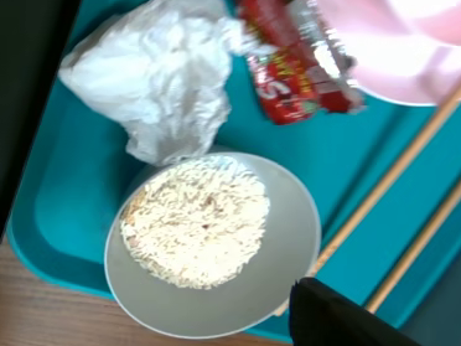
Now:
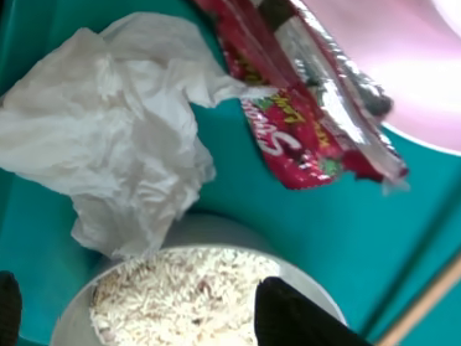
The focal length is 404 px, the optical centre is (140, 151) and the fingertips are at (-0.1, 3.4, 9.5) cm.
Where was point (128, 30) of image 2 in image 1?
out of view
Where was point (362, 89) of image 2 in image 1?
[337, 48]
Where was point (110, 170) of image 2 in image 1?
[168, 97]
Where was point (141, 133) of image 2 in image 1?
[193, 70]
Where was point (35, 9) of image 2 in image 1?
out of view
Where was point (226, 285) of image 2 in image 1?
[226, 200]
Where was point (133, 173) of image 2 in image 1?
[186, 98]
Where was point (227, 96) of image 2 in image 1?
[248, 49]
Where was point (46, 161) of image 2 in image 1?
[119, 91]
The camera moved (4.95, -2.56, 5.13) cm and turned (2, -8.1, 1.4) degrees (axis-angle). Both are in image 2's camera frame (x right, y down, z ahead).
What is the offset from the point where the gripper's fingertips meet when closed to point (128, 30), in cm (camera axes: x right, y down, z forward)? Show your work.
In image 1: out of view, so can't triangulate
Depth ≈ 14.2 cm
Right of the camera = (x - centre x) · depth / focal length = (128 - 140) · 14.2 / 404 = -0.4 cm
Down from the camera = (y - centre y) · depth / focal length = (30 - 151) · 14.2 / 404 = -4.3 cm
Offset = (right, down, depth) - fingertips = (-0.4, -4.3, 14.2) - (-0.1, 3.4, 9.5) = (-0.3, -7.7, 4.7) cm
Is that point where the fingertips would close? no
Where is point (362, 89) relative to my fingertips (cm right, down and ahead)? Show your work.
In image 1: (337, 48)
Lens distortion: small
Without the rotation = (337, 48) rotated by (-2, 8.1, -1.4) degrees = (409, 49)
Disparity in x = 409 - 362 = 47 px
Pixels from centre = 409 - 140 = 269 px
Depth = (focal length · move right - pixels from centre · move ahead) / disparity = (404 · 4.95 - 269 · 5.13) / 47 = (1999.8 - 1379.97) / 47 = 619.83 / 47 = 13.2 cm
Right of the camera = (x - centre x) · depth / focal length = (362 - 140) · 13.2 / 404 = 7.3 cm
Down from the camera = (y - centre y) · depth / focal length = (89 - 151) · 13.2 / 404 = -2.0 cm
Offset = (right, down, depth) - fingertips = (7.3, -2.0, 13.2) - (-0.1, 3.4, 9.5) = (7.4, -5.4, 3.7) cm
Is that point where the fingertips would close? no
